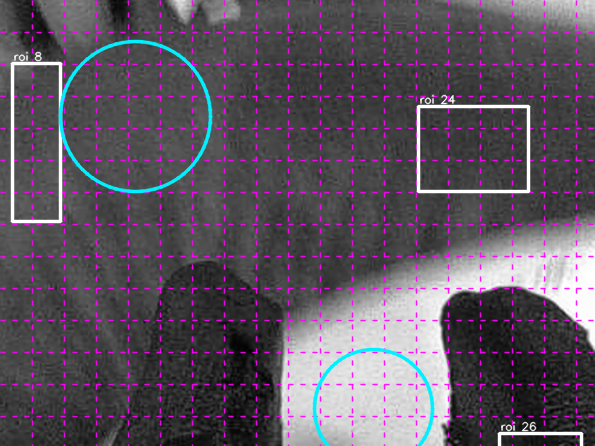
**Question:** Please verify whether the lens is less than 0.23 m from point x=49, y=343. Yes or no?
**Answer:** no

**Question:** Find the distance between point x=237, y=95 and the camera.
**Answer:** 0.489 m

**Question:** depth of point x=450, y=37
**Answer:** 0.449 m

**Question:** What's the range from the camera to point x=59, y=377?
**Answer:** 0.540 m

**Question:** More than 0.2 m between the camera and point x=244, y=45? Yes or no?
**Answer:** yes

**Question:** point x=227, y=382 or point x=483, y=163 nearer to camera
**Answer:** point x=227, y=382

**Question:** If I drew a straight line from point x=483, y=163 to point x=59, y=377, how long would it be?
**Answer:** 0.355 m

